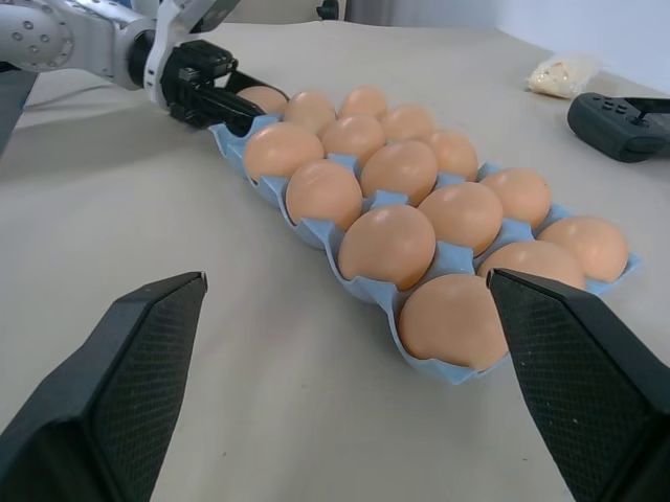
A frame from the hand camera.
the egg located at 387,246 width: 42 mm
the egg located at 387,246 distance from lens: 185 mm
